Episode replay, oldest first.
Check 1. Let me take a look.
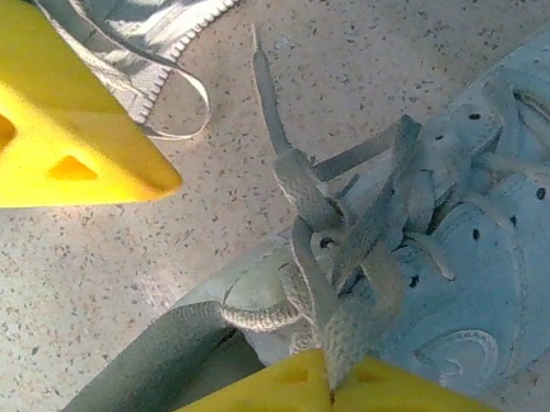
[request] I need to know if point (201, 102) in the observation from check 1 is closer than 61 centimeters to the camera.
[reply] yes
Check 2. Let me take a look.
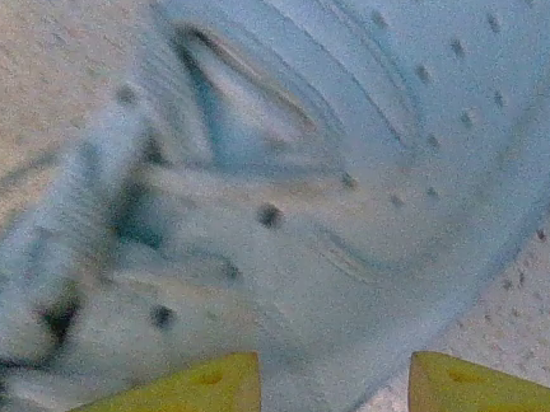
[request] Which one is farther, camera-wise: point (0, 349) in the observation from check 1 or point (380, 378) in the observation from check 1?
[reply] point (0, 349) in the observation from check 1
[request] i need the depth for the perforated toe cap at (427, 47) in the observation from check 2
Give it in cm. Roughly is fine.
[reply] approx. 7 centimeters
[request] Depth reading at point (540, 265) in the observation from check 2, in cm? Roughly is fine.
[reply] approx. 13 centimeters
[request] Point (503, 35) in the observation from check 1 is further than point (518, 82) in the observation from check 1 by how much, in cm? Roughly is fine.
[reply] approx. 7 centimeters
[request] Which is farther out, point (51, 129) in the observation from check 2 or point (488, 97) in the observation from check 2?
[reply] point (51, 129) in the observation from check 2
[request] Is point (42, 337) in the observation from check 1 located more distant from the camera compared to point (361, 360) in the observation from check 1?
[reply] yes
